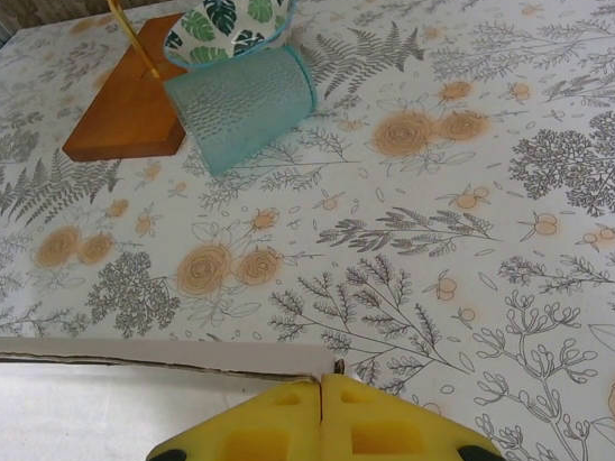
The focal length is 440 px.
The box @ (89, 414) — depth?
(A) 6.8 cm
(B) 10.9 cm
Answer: B
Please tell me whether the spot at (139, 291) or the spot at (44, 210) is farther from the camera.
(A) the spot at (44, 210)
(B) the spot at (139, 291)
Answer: A
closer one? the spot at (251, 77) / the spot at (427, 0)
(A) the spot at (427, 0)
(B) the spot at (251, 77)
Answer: B
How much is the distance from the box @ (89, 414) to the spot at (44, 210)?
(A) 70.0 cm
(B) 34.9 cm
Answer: B
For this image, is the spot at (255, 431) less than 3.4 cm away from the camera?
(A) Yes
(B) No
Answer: B
